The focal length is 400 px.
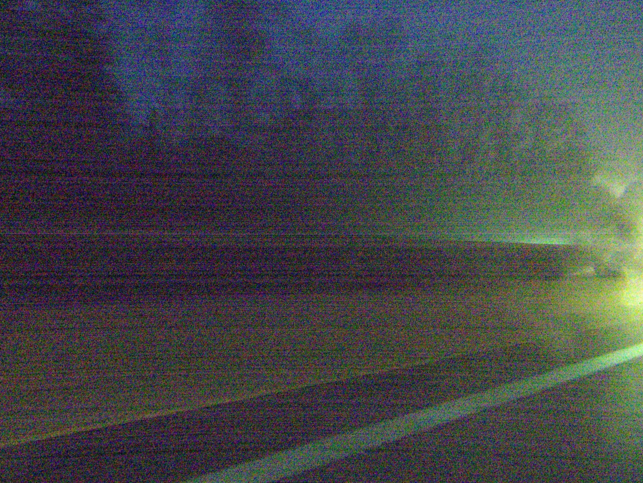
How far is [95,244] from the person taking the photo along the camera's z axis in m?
4.59

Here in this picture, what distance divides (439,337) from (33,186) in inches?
1259

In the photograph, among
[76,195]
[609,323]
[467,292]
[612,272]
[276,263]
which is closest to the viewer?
[276,263]

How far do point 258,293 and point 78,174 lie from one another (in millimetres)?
31409

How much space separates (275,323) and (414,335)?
2.10 m

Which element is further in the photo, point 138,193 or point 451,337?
point 138,193

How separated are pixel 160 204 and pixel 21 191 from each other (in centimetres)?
940

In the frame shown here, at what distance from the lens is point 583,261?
10.6 m

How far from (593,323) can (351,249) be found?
5319mm

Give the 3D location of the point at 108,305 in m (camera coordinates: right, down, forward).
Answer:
(-1.85, 0.53, 3.32)

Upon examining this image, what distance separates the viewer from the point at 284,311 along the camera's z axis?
4313 millimetres

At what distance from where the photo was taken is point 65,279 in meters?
3.82

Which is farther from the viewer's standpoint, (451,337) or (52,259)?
(451,337)

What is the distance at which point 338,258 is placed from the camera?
6.22m

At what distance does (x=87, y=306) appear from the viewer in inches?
128

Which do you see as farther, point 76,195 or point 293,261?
point 76,195

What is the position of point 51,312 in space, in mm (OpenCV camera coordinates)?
(-2184, 553, 3078)

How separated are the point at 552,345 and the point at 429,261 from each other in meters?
2.35

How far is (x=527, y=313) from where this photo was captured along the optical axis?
7.12m

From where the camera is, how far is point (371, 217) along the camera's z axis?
4424 cm

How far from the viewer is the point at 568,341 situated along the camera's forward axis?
21.9 ft

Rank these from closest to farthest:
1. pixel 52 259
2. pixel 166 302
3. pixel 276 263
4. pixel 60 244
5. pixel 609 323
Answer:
pixel 166 302
pixel 52 259
pixel 60 244
pixel 276 263
pixel 609 323

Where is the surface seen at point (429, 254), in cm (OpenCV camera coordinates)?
(204, 24, 764)
